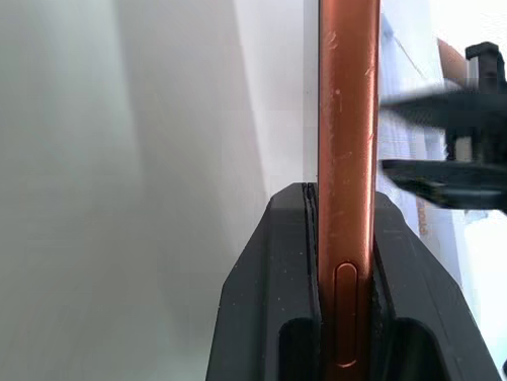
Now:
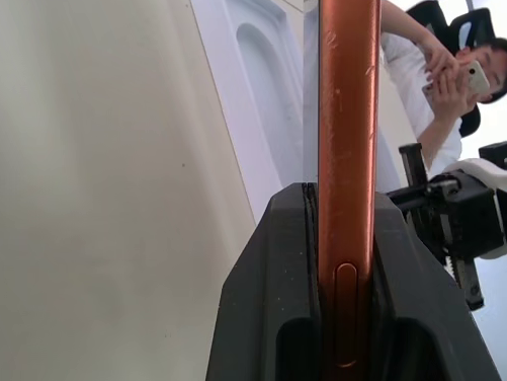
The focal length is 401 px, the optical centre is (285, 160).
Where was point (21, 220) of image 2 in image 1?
[210, 125]
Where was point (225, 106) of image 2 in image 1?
hidden
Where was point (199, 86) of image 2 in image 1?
hidden
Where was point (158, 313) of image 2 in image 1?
hidden
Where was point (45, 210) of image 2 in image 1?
[223, 124]
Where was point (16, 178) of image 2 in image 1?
[211, 93]
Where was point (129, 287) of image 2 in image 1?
[260, 208]
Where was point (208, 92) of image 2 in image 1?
hidden
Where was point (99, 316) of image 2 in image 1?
[242, 221]
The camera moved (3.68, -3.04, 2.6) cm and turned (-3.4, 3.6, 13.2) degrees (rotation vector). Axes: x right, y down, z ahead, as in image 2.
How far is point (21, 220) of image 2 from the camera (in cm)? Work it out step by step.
Same point in image 1: (210, 125)
Lens distortion: small
Corrected for the turn = (210, 125) rotated by (3.4, -3.6, -13.2) degrees = (174, 122)
Shift in x = 174 - 21 = 153 px
Pixels from centre = 174 - 285 = -111 px
Depth = (focal length × move right - pixels from centre × move ahead) / shift = (401 × 3.68 - (-111) × 2.6) / 153 = (1475.68 - (-288.6)) / 153 = 1764.28 / 153 = 11.5 cm
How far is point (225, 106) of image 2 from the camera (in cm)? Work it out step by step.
Same point in image 1: hidden, so can't triangulate
Depth by eye ≈ 22.3 cm
